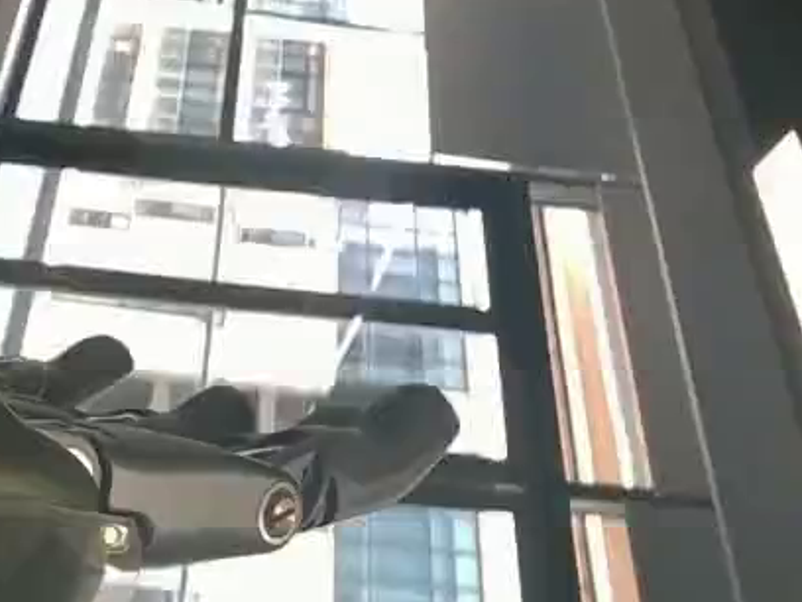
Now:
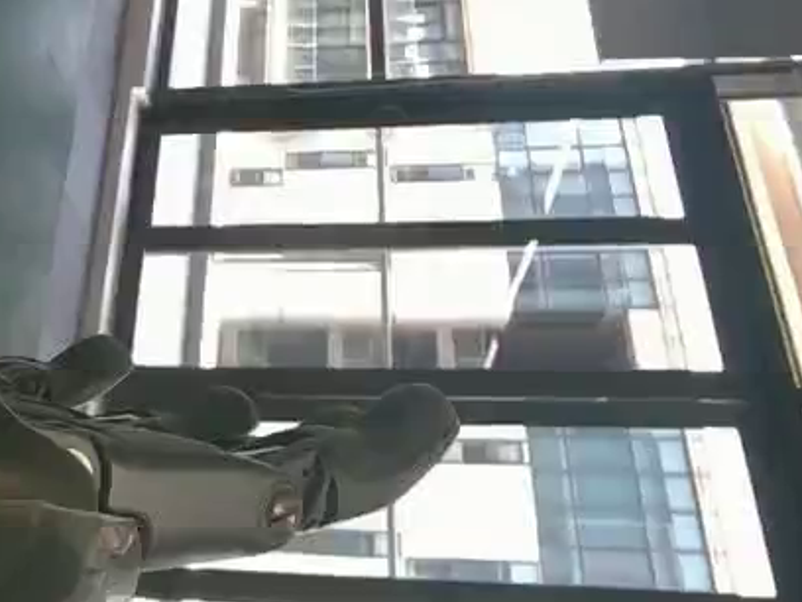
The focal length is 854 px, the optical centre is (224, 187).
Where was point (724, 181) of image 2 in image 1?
[528, 280]
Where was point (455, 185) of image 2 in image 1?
[294, 252]
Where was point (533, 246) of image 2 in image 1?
[359, 321]
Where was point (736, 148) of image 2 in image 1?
[543, 251]
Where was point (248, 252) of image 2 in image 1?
[78, 294]
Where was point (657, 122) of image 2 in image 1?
[477, 218]
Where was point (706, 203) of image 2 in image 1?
[510, 299]
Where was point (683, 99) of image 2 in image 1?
[499, 199]
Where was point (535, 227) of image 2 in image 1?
[362, 302]
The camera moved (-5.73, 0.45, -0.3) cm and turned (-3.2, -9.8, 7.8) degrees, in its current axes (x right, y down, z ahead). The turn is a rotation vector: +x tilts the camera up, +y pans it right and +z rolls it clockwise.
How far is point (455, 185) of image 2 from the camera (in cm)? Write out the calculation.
In image 1: (294, 252)
Lens distortion: small
Corrected for the turn = (294, 252) rotated by (3.2, 9.8, -7.8) degrees = (449, 185)
Parallax in x = 449 − 455 = -6 px, too small to triangulate
Depth ≈ 325.5 cm
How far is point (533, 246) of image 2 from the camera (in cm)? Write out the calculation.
In image 1: (359, 321)
Lens distortion: small
Corrected for the turn = (359, 321) rotated by (3.2, 9.8, -7.8) degrees = (527, 247)
Parallax in x = 527 − 533 = -6 px, too small to triangulate
Depth ≈ 309.2 cm
